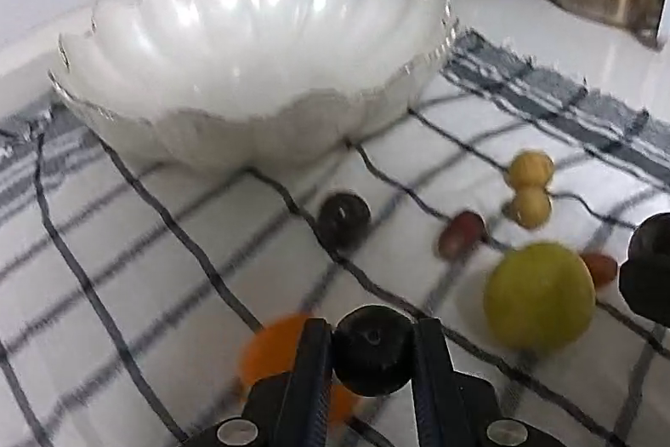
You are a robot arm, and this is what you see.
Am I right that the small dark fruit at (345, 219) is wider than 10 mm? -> yes
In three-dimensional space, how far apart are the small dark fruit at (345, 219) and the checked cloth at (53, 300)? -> Best guess: 161 mm.
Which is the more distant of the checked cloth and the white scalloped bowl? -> The white scalloped bowl.
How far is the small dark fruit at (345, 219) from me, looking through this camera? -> It's 256 mm away.
